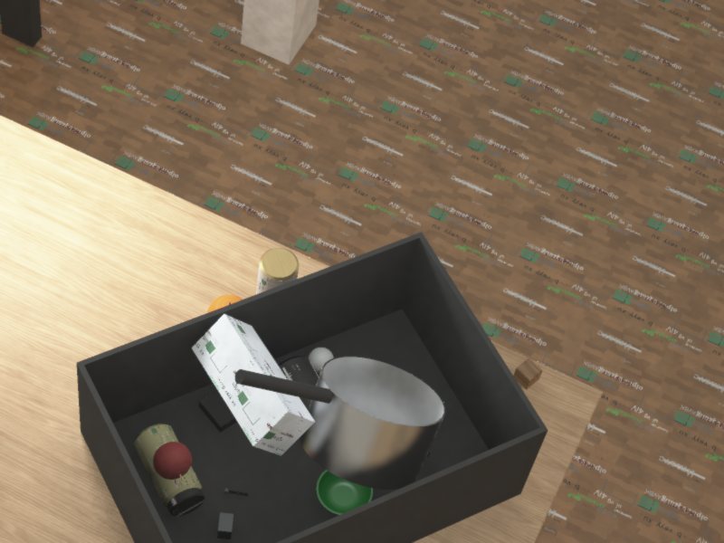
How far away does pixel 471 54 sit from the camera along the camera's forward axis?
445.8 cm

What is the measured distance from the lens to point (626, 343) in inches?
157.84

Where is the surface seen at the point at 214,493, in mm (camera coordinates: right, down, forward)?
(-234, 354, 2690)

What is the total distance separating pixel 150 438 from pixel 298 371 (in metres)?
0.264

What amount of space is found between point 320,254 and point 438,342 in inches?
49.55

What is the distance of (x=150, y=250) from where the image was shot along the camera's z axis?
2.935 meters

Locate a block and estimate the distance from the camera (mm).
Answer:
(217, 411), 2750 mm

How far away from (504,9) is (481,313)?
0.982 meters

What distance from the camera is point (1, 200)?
2.958 metres

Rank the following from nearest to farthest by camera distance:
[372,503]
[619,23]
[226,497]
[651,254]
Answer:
[372,503] < [226,497] < [651,254] < [619,23]

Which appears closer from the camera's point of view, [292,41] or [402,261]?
[402,261]

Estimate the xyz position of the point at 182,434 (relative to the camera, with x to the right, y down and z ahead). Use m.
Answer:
(-0.291, 0.265, 2.741)

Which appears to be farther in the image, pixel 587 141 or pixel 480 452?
pixel 587 141

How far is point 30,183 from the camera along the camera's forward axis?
298.5cm

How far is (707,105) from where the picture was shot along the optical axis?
175.23 inches

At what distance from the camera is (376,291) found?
282.2cm

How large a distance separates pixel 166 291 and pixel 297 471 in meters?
0.404

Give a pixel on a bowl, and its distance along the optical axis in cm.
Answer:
[341,493], 271.0 cm

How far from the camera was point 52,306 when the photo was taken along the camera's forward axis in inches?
112.25
